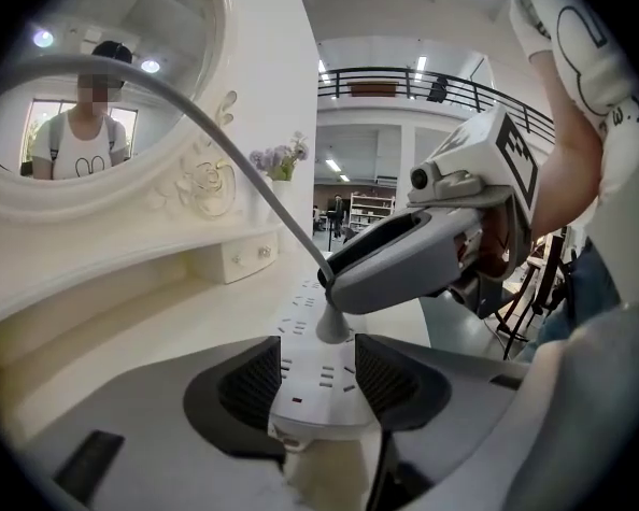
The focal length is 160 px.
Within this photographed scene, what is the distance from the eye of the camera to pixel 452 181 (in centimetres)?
9.0

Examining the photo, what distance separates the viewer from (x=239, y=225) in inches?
15.02

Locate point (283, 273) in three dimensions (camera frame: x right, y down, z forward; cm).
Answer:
(-7.2, 3.7, 31.8)

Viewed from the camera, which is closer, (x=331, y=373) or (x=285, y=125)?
(x=331, y=373)

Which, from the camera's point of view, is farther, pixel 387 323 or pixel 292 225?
pixel 387 323

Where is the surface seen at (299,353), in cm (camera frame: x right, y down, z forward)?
(-1.7, 8.6, 12.8)

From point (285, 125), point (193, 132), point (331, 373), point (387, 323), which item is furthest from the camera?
point (285, 125)

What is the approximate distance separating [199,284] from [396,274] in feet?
1.006

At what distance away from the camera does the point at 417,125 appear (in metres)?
1.981

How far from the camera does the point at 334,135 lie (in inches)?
120.43

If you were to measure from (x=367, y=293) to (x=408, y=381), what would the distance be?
48 mm

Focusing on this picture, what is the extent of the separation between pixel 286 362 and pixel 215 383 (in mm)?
90

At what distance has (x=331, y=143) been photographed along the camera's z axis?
3.647 m

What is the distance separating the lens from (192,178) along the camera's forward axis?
247 millimetres

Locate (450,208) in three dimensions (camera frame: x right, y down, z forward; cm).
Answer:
(8.8, -3.2, 8.9)

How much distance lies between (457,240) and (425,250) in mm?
22

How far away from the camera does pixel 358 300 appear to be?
89mm

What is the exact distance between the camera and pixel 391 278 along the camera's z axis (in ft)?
0.267

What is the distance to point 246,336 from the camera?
151 mm

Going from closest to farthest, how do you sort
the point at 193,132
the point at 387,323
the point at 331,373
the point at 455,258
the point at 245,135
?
the point at 455,258 < the point at 331,373 < the point at 387,323 < the point at 193,132 < the point at 245,135

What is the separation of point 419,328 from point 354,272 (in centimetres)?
14.2

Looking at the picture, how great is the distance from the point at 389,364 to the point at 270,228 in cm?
31.8

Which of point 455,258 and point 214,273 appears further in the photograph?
point 214,273
